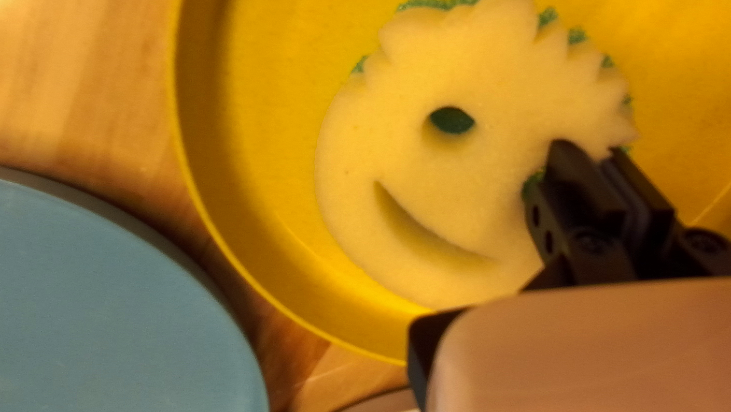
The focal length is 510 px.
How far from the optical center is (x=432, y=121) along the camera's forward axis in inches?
6.10

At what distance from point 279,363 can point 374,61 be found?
0.574 ft

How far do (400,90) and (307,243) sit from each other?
10.1 centimetres

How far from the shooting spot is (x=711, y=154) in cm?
21.3

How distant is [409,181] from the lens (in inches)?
6.00

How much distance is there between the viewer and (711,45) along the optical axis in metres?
0.19

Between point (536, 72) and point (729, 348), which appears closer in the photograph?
point (729, 348)

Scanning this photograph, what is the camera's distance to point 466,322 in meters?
0.08

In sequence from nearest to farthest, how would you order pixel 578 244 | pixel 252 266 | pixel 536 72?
pixel 578 244
pixel 536 72
pixel 252 266

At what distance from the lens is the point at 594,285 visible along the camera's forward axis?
9.8 centimetres

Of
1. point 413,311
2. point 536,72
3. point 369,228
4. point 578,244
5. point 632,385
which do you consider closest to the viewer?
point 632,385

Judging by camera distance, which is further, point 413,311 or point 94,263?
point 413,311

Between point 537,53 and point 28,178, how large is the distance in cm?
17.6

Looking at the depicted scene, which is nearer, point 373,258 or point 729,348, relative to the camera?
point 729,348

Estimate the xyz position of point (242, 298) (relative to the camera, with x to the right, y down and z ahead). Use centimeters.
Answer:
(-5.6, 4.2, 23.8)

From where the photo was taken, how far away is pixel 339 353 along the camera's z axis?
0.26m

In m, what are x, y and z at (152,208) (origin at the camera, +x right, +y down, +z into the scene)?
(-0.087, 0.001, 0.212)

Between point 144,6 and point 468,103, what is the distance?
116mm

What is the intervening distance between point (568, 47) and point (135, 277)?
7.53 inches

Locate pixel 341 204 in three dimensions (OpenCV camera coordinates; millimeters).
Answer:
(-7, 0, 158)

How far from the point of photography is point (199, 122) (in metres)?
0.18

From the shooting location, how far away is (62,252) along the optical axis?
0.21 metres

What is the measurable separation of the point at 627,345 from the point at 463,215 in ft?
0.29
